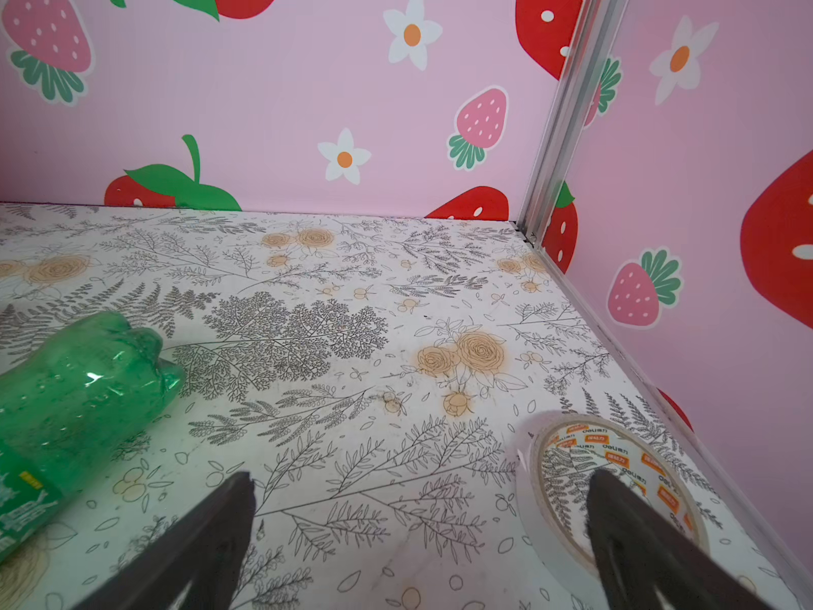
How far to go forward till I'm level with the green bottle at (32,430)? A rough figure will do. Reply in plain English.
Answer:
I'd say 5 centimeters.
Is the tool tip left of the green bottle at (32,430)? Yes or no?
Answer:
No
